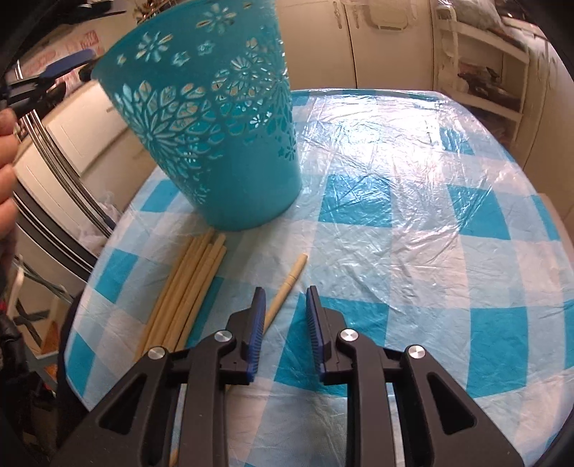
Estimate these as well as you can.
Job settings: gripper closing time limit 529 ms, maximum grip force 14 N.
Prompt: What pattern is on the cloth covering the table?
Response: It has a checked pattern of blue and white squares.

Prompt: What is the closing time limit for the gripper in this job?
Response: The gripper closing time limit is 529 ms.

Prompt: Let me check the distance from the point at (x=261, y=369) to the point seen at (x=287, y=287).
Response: 5.2 centimetres.

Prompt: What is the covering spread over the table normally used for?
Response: It is normally used to protect a table from spills and scratches and to decorate it.

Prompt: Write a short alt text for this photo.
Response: A dark gripper reaches toward thin wooden sticks on a covered table, with a perforated container nearby.

